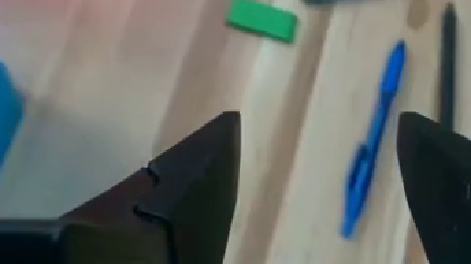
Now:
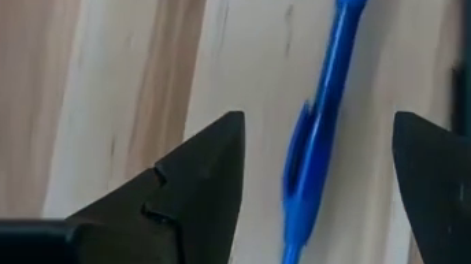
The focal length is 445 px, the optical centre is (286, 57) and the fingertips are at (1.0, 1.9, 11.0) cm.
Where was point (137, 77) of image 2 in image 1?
[275, 116]
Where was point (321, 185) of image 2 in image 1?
[367, 186]
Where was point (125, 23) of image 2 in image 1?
[272, 87]
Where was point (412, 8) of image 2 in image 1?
[416, 101]
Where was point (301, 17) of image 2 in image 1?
[361, 97]
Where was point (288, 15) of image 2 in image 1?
[354, 95]
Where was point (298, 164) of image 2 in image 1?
[356, 173]
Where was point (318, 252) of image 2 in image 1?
[362, 225]
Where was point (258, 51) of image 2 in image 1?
[338, 111]
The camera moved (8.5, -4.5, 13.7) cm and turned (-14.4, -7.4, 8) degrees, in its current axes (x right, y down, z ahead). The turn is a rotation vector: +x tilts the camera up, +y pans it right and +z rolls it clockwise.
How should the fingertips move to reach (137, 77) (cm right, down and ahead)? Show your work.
Match in image 1: (275, 116)
Lens distortion: small
Corrected for the turn = (275, 116) rotated by (14.4, 7.4, -8) degrees = (333, 1)
Parallax in x = 333 - 137 = 196 px
Pixels from centre = 333 - 286 = 47 px
Depth = (focal length × move right - pixels from centre × move ahead) / parallax = (445 × 8.5 - 47 × 13.7) / 196 = (3782.5 - 643.9) / 196 = 3138.6 / 196 = 16.0 cm
Right of the camera = (x - centre x) × depth / focal length = (137 - 286) × 16.0 / 445 = -5.4 cm
Down from the camera = (y - centre y) × depth / focal length = (77 - 57) × 16.0 / 445 = 0.7 cm
Offset = (right, down, depth) - fingertips = (-5.4, 0.7, 16.0) - (1.0, 1.9, 11.0) = (-6.4, -1.2, 5.0) cm
Would the fingertips close on that exact spot? no
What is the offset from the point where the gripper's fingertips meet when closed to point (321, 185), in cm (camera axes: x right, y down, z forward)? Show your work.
Match in image 1: (367, 186)
Lens distortion: small
Corrected for the turn = (367, 186) rotated by (14.4, 7.4, -8) degrees = (434, 57)
Parallax in y = 57 - 185 = -128 px
Pixels from centre = 57 - 57 = 0 px
Depth = (focal length × move down - pixels from centre × move ahead) / parallax = (445 × (-4.5) - 0 × 13.7) / (-128) = (-2002.5 - 0) / (-128) = -2002.5 / (-128) = 15.6 cm
Right of the camera = (x - centre x) × depth / focal length = (321 - 286) × 15.6 / 445 = 1.2 cm
Down from the camera = (y - centre y) × depth / focal length = (185 - 57) × 15.6 / 445 = 4.5 cm
Offset = (right, down, depth) - fingertips = (1.2, 4.5, 15.6) - (1.0, 1.9, 11.0) = (0.2, 2.6, 4.6) cm
Would the fingertips close on that exact spot? no
